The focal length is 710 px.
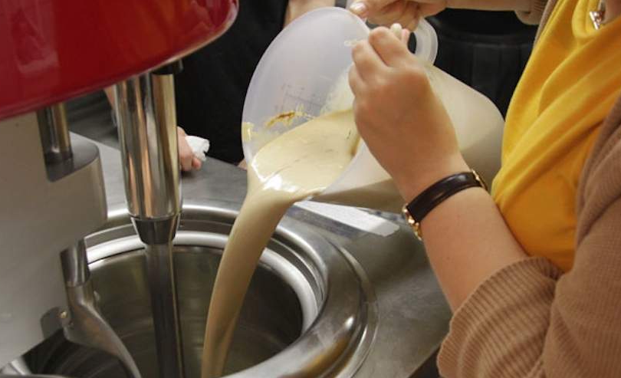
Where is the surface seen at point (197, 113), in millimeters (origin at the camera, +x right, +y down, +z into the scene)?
(-272, -181, 1710)

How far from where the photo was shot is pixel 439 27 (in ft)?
7.03

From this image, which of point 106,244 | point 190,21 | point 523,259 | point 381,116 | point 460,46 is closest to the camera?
point 190,21

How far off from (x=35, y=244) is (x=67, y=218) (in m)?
0.03

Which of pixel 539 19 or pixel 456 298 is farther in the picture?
pixel 539 19

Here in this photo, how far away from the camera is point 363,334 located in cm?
75

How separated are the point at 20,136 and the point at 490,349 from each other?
0.37 m

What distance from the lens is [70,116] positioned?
145cm

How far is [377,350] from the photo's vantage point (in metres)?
0.73

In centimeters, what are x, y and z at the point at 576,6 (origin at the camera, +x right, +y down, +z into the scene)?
(26, -18, 71)

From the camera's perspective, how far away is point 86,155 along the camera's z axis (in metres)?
0.56

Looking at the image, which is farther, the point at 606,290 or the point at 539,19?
the point at 539,19

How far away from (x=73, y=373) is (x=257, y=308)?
0.28 meters

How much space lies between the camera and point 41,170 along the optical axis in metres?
0.51

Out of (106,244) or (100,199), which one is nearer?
(100,199)

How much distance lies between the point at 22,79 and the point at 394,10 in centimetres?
72

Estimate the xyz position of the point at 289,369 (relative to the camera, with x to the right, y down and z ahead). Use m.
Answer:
(-0.02, 0.17, 0.66)

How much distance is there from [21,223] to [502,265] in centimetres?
37

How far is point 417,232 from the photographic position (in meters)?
0.68

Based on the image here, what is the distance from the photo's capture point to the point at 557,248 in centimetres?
58

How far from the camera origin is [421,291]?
0.83 metres

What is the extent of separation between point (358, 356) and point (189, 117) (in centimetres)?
111

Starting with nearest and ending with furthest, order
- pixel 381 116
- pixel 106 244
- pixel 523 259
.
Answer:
1. pixel 523 259
2. pixel 381 116
3. pixel 106 244
